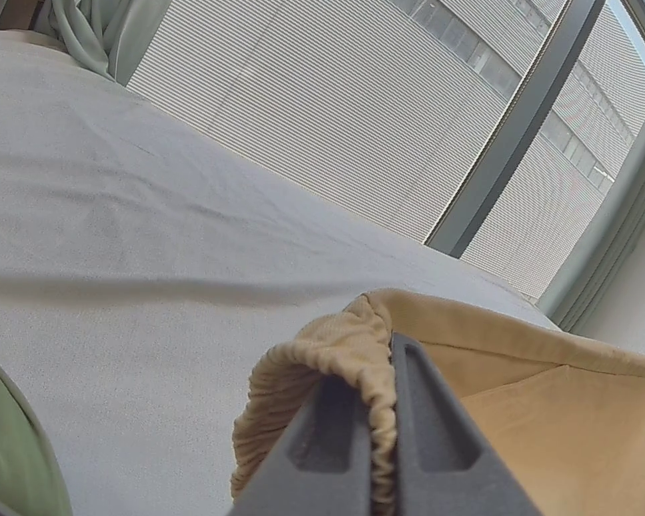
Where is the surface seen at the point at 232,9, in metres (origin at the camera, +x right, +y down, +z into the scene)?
(-0.291, -0.701, 0.829)

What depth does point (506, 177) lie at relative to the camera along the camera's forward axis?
47.84 inches

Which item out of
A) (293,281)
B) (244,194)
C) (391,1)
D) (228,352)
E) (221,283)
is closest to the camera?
(228,352)

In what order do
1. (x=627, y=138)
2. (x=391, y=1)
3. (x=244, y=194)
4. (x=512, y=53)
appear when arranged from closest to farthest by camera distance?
(x=244, y=194), (x=391, y=1), (x=512, y=53), (x=627, y=138)

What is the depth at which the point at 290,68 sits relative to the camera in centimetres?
96.1

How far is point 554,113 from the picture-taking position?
115.2 cm

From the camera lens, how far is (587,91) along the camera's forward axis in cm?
113.7

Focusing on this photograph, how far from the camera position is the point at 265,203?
2.410ft

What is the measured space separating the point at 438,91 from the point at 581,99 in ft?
2.394

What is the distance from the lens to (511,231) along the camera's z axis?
1386 millimetres

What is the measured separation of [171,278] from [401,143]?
3.354 ft

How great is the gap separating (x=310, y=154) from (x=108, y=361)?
975mm

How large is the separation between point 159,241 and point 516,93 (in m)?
1.411

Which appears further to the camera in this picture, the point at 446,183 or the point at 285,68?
the point at 446,183

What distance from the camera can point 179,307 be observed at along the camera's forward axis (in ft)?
1.140

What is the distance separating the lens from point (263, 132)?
1050 mm

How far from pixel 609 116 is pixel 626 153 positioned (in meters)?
0.300

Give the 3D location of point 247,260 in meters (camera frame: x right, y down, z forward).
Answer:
(-0.106, 0.005, 0.498)

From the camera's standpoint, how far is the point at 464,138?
122.7 cm

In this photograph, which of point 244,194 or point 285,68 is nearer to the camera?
point 244,194

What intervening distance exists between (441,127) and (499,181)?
316 millimetres

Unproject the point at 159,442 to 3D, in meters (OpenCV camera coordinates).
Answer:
(-0.113, 0.132, 0.230)

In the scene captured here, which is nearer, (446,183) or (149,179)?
(149,179)
